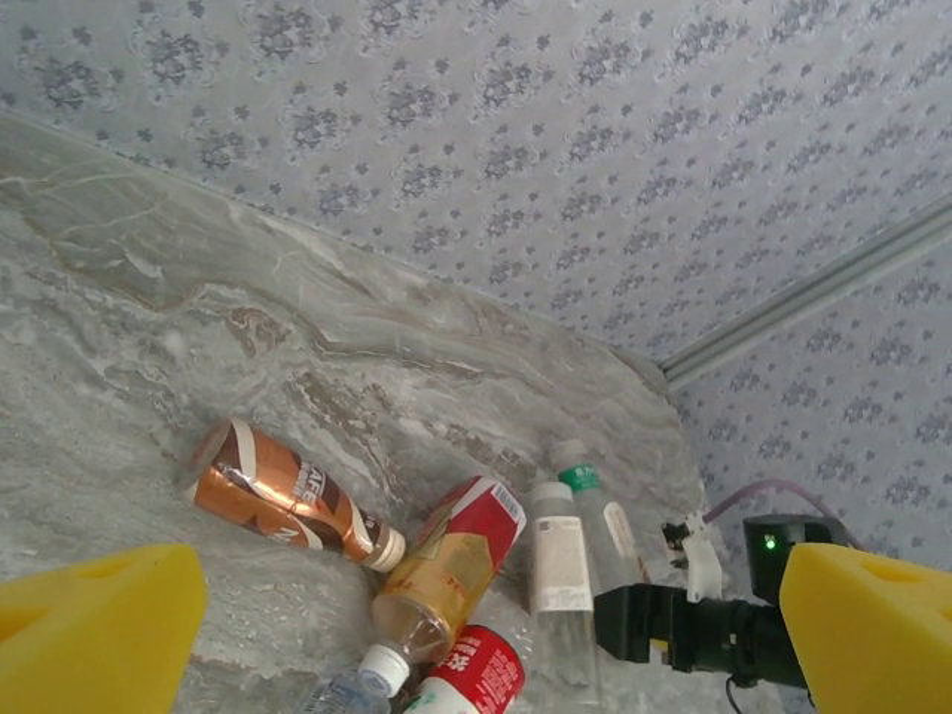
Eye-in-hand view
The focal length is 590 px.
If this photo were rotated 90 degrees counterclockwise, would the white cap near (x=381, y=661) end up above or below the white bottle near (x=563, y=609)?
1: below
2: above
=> 1
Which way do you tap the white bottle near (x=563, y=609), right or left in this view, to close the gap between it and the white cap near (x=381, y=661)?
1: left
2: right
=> 1
